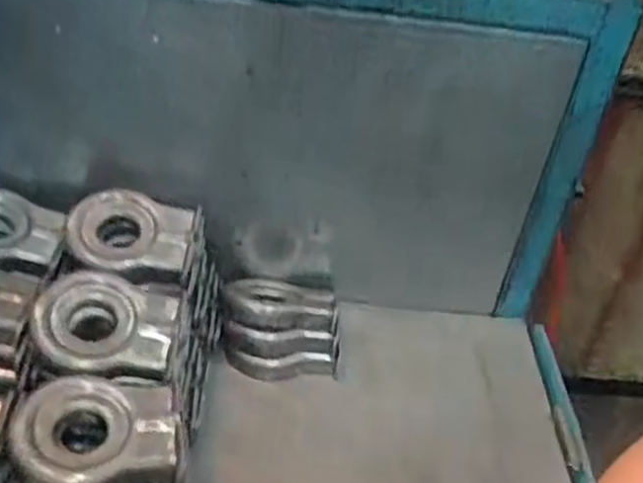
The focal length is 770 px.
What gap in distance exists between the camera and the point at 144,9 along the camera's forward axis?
0.653 meters

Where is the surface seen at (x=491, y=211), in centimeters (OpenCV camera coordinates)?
(19.9, -3.5, 90.1)

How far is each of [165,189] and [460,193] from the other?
1.078ft

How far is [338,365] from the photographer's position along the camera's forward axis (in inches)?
31.90

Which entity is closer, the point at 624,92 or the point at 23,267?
the point at 23,267

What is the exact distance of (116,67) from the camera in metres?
0.718

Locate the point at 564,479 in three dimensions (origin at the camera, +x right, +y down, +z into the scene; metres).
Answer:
(0.236, 0.231, 0.743)

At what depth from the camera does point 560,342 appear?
3.843ft

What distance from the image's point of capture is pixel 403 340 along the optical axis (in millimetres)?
841

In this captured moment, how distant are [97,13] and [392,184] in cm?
36.2

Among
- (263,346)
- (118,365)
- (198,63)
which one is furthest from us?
(263,346)

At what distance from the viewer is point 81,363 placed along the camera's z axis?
631 millimetres

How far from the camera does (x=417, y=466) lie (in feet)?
2.496

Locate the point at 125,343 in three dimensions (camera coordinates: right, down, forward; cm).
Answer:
(-16.3, 8.5, 64.6)

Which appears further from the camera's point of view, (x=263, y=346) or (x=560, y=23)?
(x=263, y=346)

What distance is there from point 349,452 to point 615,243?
0.511 meters

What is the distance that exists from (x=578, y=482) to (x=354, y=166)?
1.298 ft

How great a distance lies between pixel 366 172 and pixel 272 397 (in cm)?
26.4

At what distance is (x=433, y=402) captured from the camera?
80.8 cm

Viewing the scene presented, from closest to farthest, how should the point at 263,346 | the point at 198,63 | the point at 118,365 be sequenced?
the point at 118,365 → the point at 198,63 → the point at 263,346

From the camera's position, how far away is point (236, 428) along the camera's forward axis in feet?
2.482

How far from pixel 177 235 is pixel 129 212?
49mm

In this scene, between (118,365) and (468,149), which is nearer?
(118,365)
